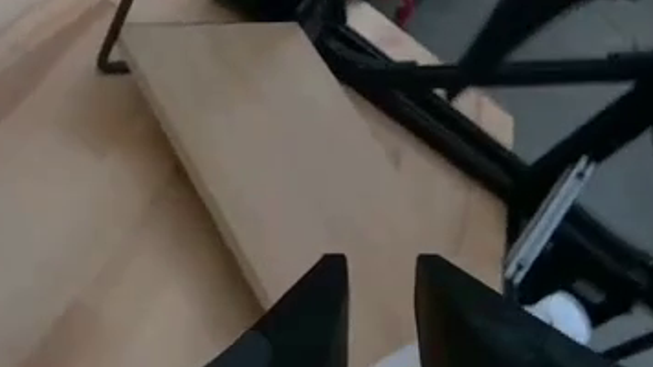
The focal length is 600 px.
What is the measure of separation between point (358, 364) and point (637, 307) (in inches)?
20.32

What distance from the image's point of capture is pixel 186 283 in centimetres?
41.6

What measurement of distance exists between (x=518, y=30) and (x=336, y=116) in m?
0.32

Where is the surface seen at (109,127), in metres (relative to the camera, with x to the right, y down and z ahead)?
(-0.166, -0.043, 0.454)

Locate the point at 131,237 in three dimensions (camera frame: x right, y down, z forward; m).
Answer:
(-0.135, 0.038, 0.412)

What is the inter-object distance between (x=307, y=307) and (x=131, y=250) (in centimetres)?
35.2

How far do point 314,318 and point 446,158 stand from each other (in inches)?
24.72

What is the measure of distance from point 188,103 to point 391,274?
20.4 cm

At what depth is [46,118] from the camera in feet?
1.40

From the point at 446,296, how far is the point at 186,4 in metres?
0.56

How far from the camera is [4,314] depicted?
0.34 meters

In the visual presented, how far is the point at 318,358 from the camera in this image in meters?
0.07

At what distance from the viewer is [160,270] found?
411mm

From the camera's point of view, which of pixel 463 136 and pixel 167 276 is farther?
pixel 463 136

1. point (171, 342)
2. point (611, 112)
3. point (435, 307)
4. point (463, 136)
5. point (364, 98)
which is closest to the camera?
point (435, 307)

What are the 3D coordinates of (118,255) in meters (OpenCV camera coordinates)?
(-0.140, 0.049, 0.400)

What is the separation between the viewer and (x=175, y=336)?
391mm

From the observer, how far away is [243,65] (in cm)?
50.9

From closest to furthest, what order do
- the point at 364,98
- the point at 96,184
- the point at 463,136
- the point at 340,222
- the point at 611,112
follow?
the point at 96,184
the point at 340,222
the point at 611,112
the point at 364,98
the point at 463,136

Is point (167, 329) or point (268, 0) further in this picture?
point (268, 0)

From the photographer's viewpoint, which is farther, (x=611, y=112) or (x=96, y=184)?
(x=611, y=112)

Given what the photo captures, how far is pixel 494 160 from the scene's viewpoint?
2.348ft

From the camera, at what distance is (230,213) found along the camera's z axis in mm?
413
